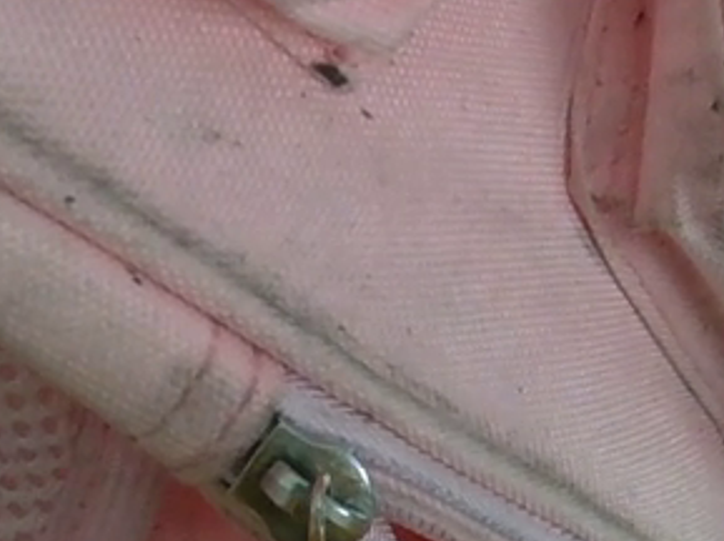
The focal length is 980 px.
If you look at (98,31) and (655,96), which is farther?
(655,96)

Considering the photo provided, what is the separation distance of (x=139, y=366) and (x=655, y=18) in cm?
6.6

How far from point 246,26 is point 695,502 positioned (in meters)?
0.080

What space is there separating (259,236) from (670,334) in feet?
0.182

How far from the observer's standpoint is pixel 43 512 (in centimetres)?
8.3

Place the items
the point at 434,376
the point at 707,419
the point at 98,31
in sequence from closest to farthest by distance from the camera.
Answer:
the point at 98,31 → the point at 434,376 → the point at 707,419

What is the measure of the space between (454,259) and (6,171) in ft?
0.147

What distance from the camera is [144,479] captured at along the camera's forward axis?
0.281 feet

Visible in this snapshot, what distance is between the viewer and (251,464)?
0.264ft

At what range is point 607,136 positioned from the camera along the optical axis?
107 millimetres

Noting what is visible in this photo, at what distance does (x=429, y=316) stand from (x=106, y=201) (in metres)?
0.035

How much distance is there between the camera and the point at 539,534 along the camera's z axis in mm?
104

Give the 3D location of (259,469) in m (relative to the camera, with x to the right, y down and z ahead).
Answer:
(-0.009, 0.017, 0.081)

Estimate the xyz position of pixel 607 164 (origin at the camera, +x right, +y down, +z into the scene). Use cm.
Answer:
(2.6, -1.1, 10.7)

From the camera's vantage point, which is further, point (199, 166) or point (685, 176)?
point (685, 176)

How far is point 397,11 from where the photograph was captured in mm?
84

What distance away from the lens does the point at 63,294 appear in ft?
0.239

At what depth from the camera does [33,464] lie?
0.082 m

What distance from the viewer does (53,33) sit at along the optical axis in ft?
0.236

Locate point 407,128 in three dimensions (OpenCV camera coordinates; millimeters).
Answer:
(4, -14, 94)

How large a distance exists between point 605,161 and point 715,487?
4.6 centimetres

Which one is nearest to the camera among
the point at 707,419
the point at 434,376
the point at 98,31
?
the point at 98,31

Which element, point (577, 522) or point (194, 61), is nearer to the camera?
point (194, 61)
